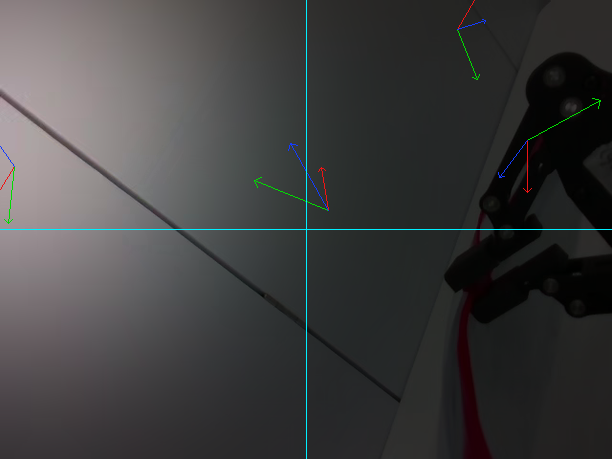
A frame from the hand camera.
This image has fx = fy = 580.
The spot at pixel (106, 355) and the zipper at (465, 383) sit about 28 cm from each other.
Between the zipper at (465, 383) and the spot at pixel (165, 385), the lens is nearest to the spot at pixel (165, 385).
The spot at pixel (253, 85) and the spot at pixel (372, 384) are 26 cm apart.
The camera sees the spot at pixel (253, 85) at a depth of 44 cm.
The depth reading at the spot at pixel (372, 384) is 49 cm.
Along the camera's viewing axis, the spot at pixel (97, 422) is 35 cm out.
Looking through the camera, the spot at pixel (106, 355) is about 36 cm away.
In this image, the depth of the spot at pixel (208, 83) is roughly 42 cm.
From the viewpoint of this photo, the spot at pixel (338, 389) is 47 cm away.
